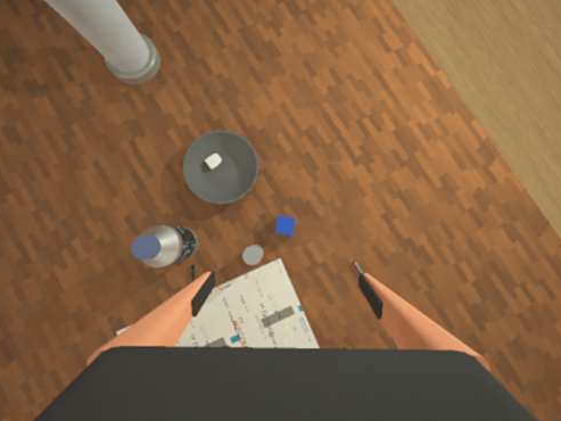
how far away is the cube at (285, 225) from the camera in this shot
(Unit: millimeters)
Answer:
Roughly 407 millimeters.
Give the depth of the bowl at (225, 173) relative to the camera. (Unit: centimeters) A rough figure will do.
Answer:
About 44 centimeters.
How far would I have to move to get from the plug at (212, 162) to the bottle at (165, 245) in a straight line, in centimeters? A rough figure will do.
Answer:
The distance is about 17 centimeters.
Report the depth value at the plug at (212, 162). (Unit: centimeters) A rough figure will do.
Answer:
The plug at (212, 162) sits about 43 centimeters away.
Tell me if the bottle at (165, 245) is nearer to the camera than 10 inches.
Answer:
no
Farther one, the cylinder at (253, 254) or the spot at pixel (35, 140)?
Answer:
The spot at pixel (35, 140) is deeper.
